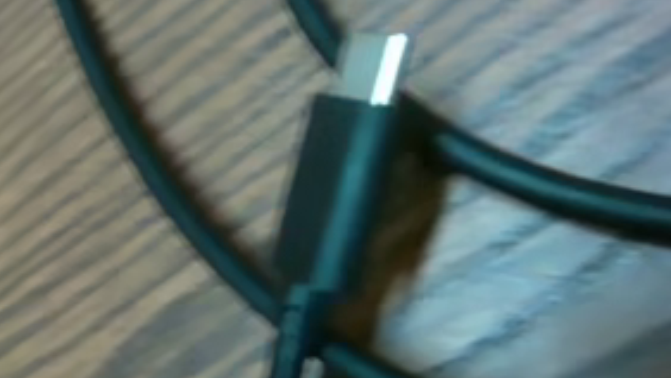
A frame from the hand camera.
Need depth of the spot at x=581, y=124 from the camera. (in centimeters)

9.7 centimeters.

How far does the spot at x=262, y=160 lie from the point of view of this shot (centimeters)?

11.1 centimeters.

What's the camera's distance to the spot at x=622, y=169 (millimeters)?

94 millimeters.

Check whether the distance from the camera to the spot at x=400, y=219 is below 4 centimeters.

No.

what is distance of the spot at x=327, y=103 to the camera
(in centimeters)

9.5 centimeters.

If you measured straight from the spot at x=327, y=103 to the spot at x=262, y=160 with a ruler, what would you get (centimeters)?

2.0 centimeters.

